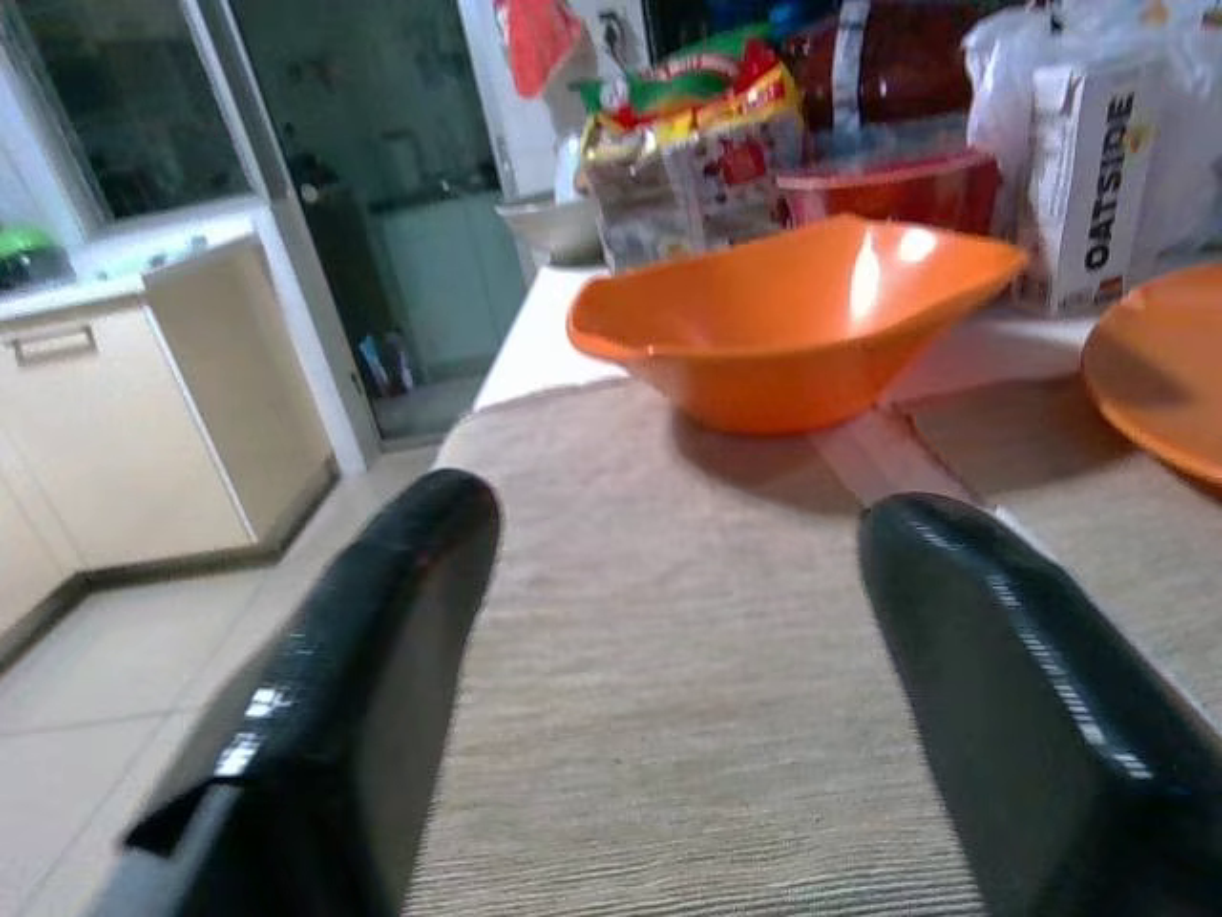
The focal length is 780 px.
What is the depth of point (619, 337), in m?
0.38
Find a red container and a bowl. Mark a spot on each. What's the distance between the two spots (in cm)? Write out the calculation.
Red container: at (944, 191), depth ≈ 40.3 cm
Bowl: at (562, 230), depth ≈ 72.8 cm
Offset across the image ≈ 23.4 cm
Depth offset = 72.8 − 40.3 = 32.5 cm
Total distance = √(offset across the image² + depth offset²) = √(23.4² + 32.5²) = 40.0 cm
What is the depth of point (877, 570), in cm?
9.9
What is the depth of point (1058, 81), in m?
0.36
